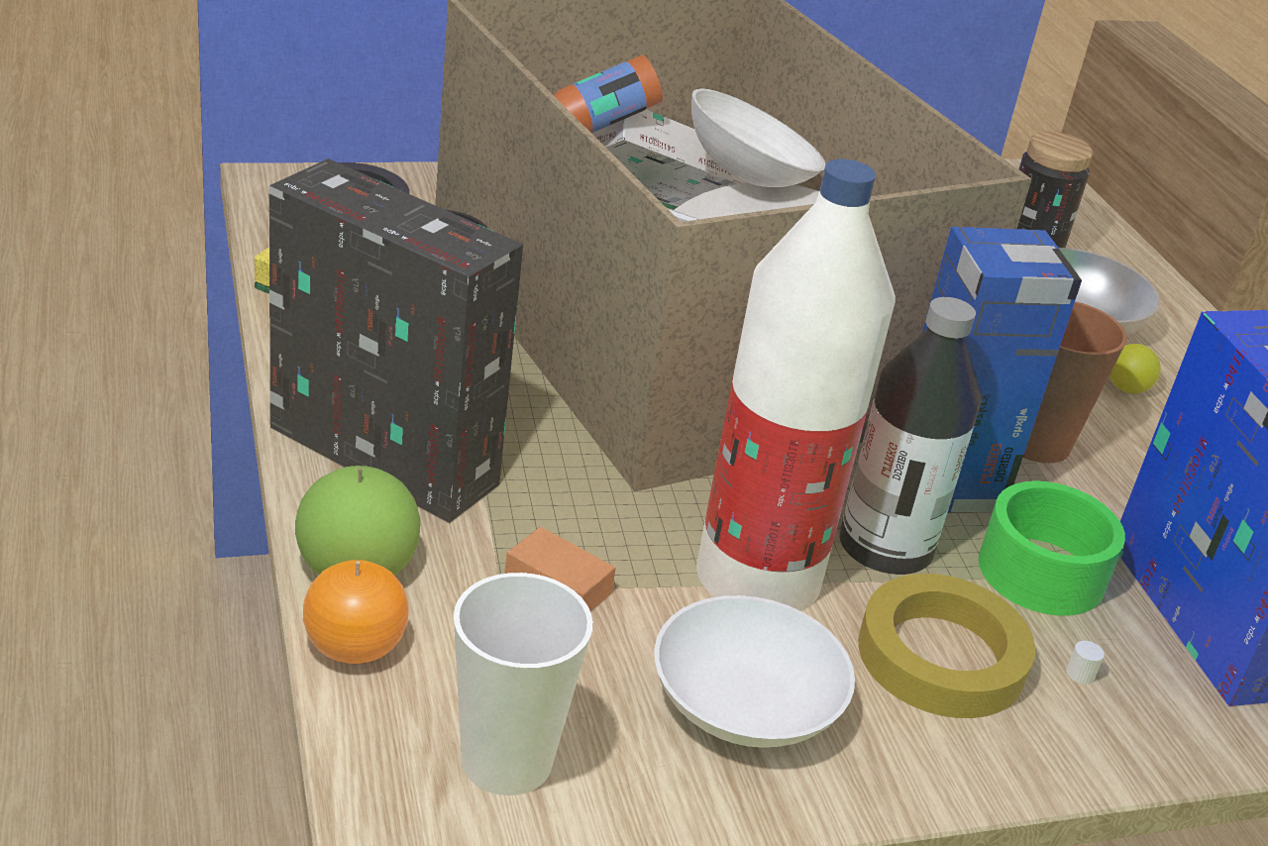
The camera sees pixel (666, 643) at a depth of 999mm.
Between pixel (693, 488) and the bottle at (914, 446), the distance is 186mm.
In terms of distance to the camera, between pixel (986, 193) and pixel (327, 594) the larger belongs to pixel (986, 193).
Measured from the camera, the cap at (1085, 662) is 1048mm away.
Looking through the camera, pixel (233, 710) is about 1748mm away.
The range from the camera to the bottle at (914, 446) is 1063mm.
